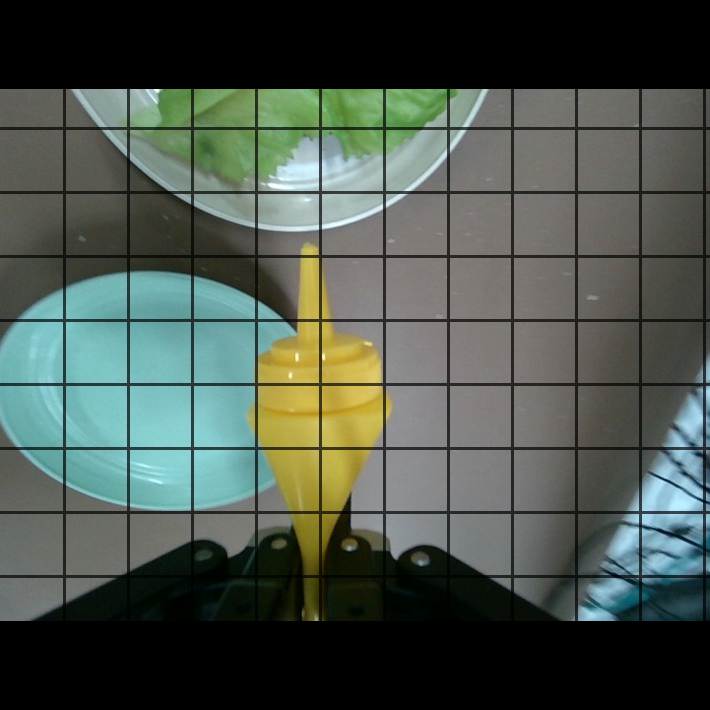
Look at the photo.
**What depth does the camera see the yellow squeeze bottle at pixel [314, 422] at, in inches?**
Around 4.7 inches.

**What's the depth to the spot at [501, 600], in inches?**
The camera is 3.7 inches from the spot at [501, 600].

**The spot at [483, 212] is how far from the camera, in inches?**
Estimated at 11.0 inches.

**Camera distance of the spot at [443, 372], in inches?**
Depth: 13.7 inches.

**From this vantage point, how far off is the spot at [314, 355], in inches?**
Looks like 4.9 inches.

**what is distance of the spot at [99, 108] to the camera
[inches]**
Around 7.3 inches.

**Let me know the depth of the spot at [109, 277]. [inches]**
Roughly 8.9 inches from the viewpoint.

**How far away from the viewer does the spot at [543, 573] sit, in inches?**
The camera is 23.6 inches from the spot at [543, 573].

